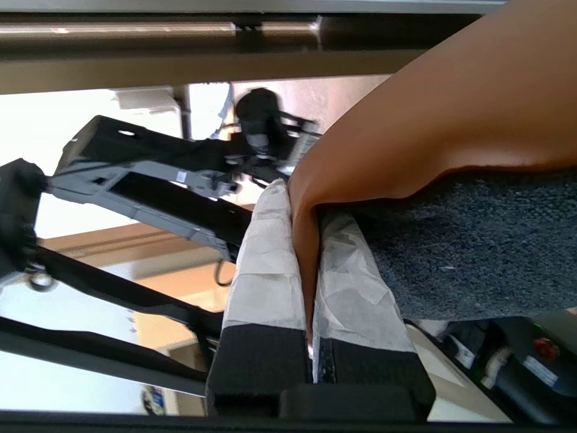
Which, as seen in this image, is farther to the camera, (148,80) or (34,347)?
(148,80)

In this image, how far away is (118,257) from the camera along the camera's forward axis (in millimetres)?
1344

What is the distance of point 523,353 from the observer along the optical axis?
0.595m

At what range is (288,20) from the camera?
2.097 feet

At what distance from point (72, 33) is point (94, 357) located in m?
0.463

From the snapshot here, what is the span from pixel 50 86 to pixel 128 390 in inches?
54.43

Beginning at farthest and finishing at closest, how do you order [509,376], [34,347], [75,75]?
[509,376], [75,75], [34,347]

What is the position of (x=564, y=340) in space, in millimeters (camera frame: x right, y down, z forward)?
(372, 168, 544)

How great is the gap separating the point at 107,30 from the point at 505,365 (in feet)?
2.505

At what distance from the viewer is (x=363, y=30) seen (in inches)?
28.06

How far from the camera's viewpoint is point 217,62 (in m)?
0.567

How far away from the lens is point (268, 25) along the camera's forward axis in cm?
63.4

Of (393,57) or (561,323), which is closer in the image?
(561,323)

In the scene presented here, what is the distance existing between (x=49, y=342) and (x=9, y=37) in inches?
17.80

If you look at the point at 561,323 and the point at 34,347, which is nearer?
the point at 34,347

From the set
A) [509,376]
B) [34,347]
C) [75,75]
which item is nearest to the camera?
[34,347]

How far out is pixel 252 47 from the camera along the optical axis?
617mm

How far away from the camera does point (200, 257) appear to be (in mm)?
1471

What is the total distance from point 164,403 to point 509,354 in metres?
1.131

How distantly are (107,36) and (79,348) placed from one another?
0.467m

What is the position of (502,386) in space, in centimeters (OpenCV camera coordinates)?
(33.2, 26.6, 62.3)

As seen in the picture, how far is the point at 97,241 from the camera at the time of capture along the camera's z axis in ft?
4.371

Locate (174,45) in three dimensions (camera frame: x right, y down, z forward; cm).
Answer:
(-17.2, -25.6, 56.9)
